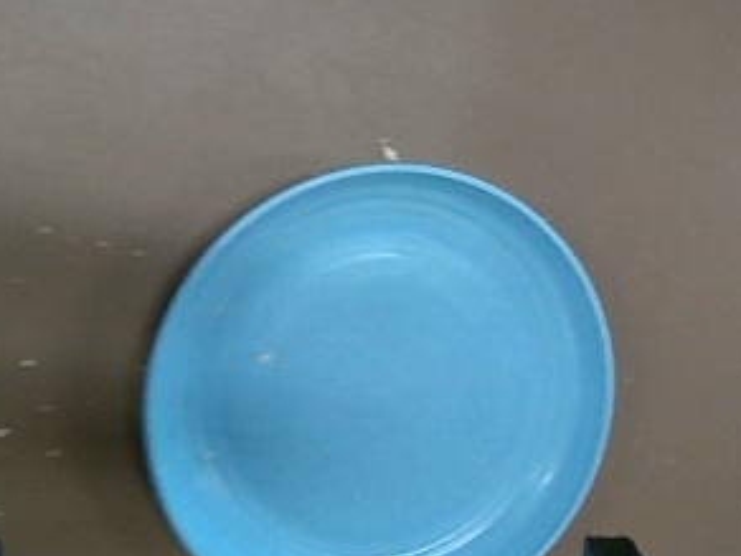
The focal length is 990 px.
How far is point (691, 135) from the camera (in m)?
0.460
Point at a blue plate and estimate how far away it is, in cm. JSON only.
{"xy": [381, 377], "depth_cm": 42.3}
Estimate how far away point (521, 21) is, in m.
0.433
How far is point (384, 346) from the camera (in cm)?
42.2
